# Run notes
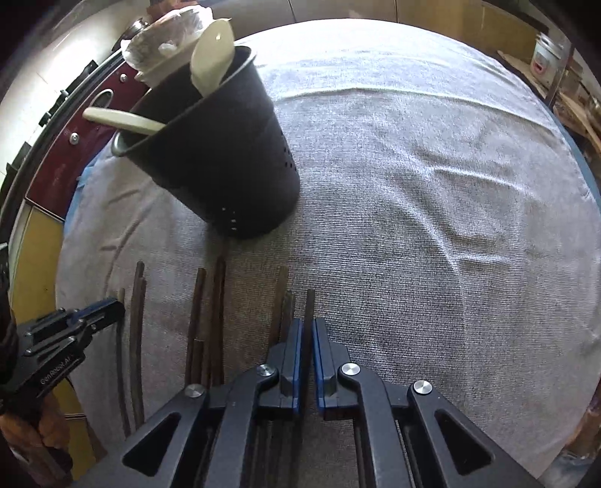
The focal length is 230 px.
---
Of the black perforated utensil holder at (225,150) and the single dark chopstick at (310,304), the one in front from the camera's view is the black perforated utensil holder.
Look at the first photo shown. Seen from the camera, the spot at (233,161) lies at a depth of 9.2 centimetres.
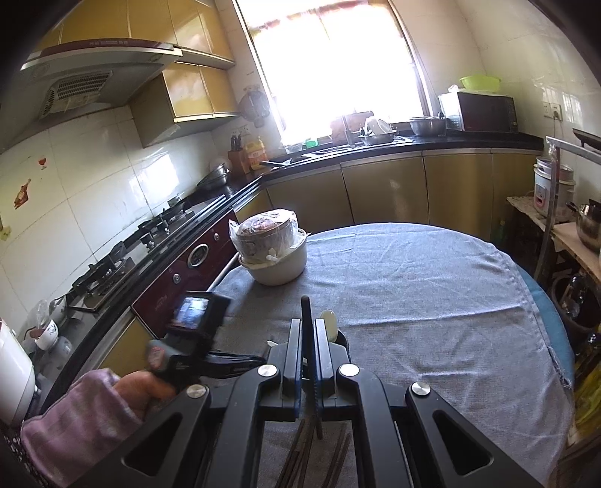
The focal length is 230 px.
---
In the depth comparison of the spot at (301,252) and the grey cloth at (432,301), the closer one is the grey cloth at (432,301).
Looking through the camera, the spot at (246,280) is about 64.5 centimetres away.
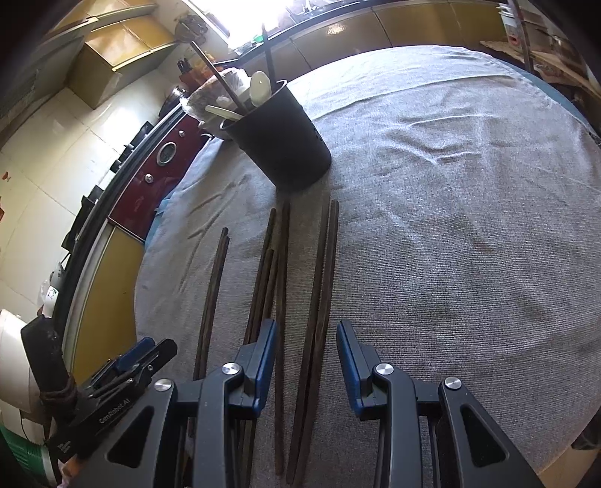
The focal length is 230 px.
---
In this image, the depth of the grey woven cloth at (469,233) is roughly 12.8 centimetres.
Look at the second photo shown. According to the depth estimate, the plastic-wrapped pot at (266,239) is 50.9 centimetres from the camera.
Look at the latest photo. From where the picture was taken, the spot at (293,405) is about 14.0 centimetres away.
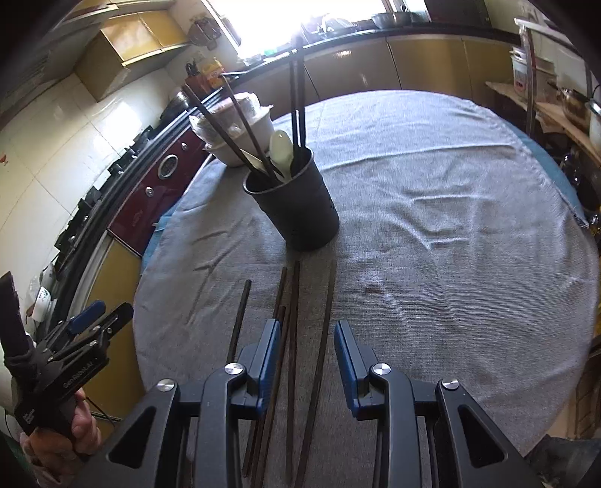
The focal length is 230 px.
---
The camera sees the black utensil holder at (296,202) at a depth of 22.2 centimetres.
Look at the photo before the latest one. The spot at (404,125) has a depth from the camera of 20.8 centimetres.
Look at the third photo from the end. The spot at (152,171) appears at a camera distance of 107.5 centimetres.
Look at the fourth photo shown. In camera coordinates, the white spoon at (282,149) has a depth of 23.7 centimetres.
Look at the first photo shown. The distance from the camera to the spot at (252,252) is 15.2 centimetres.
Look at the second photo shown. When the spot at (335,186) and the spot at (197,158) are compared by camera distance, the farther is the spot at (197,158).
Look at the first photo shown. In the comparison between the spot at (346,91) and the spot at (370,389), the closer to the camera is the spot at (370,389).
